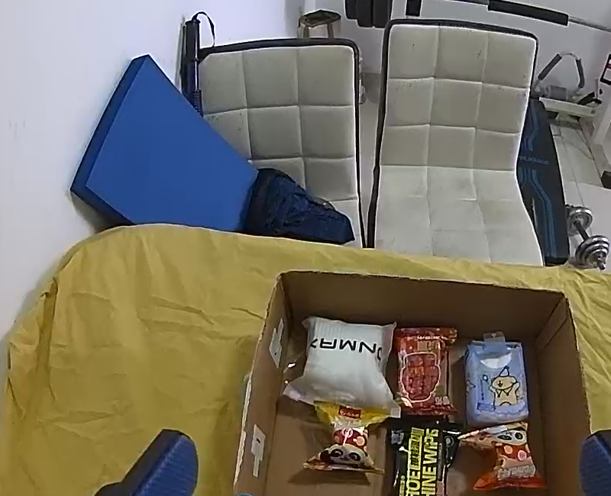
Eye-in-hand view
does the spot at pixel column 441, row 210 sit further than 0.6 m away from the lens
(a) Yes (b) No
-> a
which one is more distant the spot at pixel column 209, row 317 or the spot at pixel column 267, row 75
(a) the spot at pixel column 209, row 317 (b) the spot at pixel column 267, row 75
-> b
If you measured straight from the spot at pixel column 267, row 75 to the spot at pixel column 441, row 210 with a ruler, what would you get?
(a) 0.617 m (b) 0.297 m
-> a
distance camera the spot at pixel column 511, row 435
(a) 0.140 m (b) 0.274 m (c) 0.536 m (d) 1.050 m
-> c
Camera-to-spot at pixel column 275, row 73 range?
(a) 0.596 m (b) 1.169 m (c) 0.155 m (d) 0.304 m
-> b
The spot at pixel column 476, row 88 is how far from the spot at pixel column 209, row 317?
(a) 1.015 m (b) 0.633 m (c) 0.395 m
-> a
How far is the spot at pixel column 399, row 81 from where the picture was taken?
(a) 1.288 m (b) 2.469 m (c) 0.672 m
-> a
